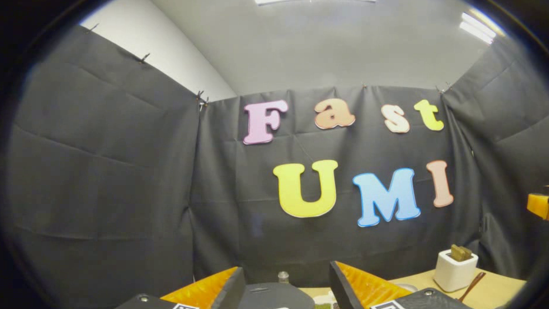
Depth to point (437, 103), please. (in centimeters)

100.5 centimeters

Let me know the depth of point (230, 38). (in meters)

2.066 meters

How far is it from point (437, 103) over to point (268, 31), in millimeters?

2120 millimeters

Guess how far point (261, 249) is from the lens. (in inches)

34.6 inches

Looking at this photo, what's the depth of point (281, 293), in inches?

14.2 inches

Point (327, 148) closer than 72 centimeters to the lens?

no

